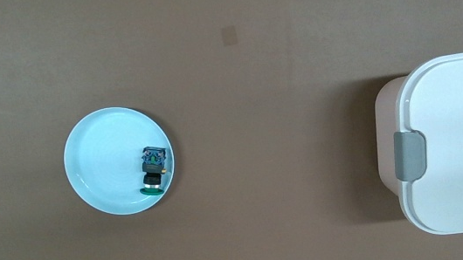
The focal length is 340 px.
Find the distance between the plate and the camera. 57.9 centimeters.
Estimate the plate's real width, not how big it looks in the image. 18.5 centimeters.
